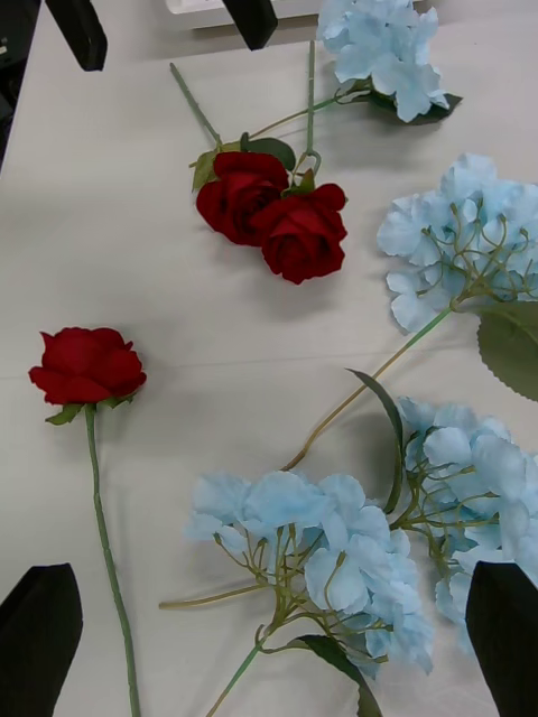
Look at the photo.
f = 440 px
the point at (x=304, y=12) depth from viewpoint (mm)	530
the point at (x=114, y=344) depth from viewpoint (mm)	367
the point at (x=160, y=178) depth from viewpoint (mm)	494
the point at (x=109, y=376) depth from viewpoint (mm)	361
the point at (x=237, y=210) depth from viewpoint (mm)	387
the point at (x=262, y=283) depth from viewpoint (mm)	429
